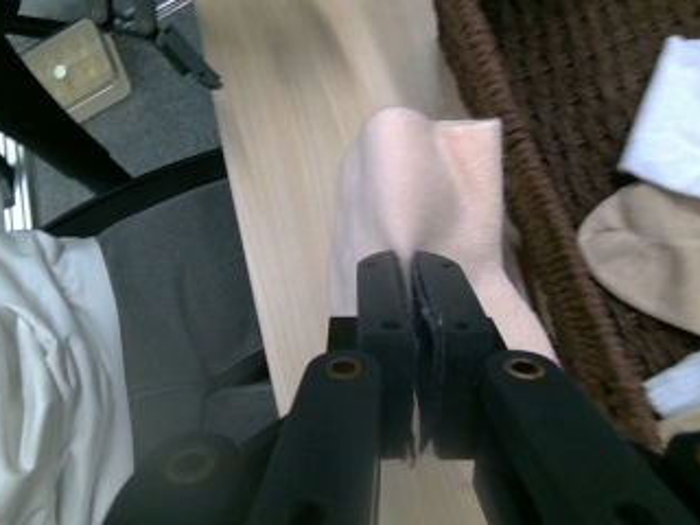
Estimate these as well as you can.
As far as I can tell, the pink sock at (425, 187) is 12 cm from the camera.
The z-distance from the camera to the surface at (71, 82) is 129 cm.
Measured point to point, the pink sock at (425, 187) and the surface at (222, 390) are 35 cm apart.
In this photo, of the surface at (403, 243) and the surface at (184, 287), the one closer to the camera is the surface at (403, 243).
The surface at (449, 208) is at a depth of 13 cm.
